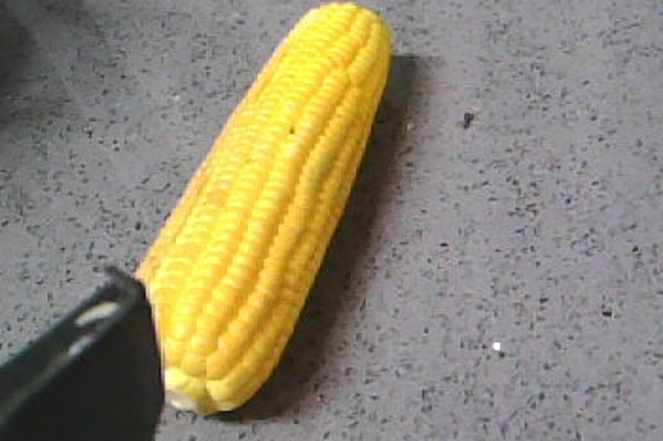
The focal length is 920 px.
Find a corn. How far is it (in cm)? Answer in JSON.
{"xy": [228, 271], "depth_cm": 26.9}
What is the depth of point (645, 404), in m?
0.28
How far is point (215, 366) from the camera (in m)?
0.26
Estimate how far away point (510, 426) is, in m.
0.28
